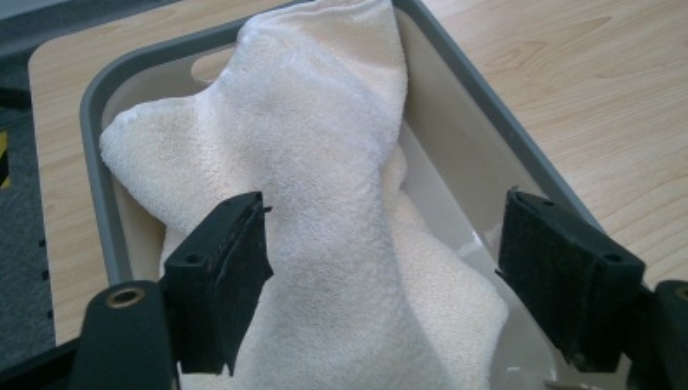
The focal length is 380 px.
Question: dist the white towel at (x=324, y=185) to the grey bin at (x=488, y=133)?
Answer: 10.3 centimeters

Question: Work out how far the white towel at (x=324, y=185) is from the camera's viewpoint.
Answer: 14.6 centimeters

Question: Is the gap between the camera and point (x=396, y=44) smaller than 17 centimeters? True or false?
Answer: False

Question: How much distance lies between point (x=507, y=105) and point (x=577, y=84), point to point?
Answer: 6.4 centimeters

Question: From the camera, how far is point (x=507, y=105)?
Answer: 29.7 centimeters

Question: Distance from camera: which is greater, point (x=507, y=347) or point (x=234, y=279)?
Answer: Point (x=507, y=347)

